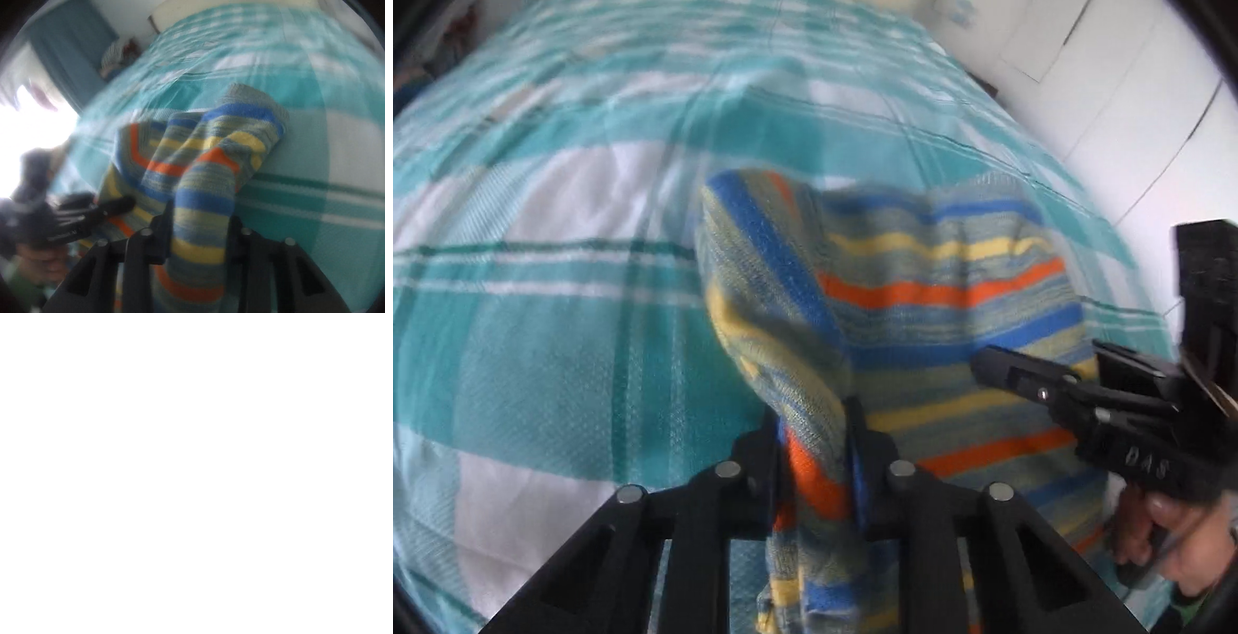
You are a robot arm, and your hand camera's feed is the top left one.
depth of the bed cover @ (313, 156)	8.2 cm
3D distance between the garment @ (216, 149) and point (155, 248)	6.8 cm
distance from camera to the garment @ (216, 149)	9.3 cm
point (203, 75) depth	22.3 cm
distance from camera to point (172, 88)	23.9 cm
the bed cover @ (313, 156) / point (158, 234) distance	11.6 cm
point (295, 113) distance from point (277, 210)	8.9 cm
